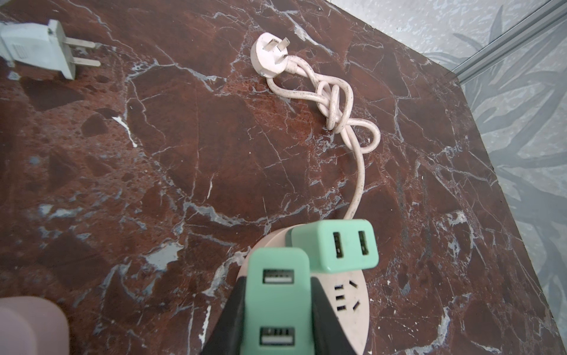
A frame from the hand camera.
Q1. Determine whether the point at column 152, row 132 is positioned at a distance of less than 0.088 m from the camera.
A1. Nope

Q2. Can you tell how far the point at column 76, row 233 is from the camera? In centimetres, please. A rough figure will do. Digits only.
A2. 12

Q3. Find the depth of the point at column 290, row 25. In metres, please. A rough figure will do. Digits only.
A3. 0.27

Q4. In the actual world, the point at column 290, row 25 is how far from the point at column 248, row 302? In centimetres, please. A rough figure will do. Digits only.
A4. 31

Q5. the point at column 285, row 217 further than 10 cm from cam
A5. Yep

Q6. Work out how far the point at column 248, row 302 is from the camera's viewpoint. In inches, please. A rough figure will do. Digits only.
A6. 3

